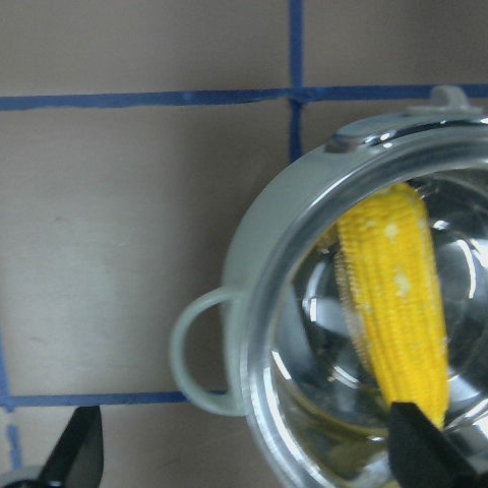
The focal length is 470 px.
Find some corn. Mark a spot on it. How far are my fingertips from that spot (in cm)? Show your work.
Where the fingertips would meet: pixel (241, 414), depth ≈ 16.0 cm
Corn: pixel (386, 261), depth ≈ 29.4 cm
Forward = object depth - fingertip depth = 29.4 - 16.0 = 13.4 cm
Right of the fingertips ≈ 10.1 cm
Down from the fingertips ≈ -4.7 cm
Total distance = √(forward² + right² + down²) = √(13.4² + 10.1² + (-4.7)²) = 17.4 cm
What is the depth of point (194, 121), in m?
0.348
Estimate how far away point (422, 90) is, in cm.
33.9
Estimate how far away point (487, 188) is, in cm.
30.9
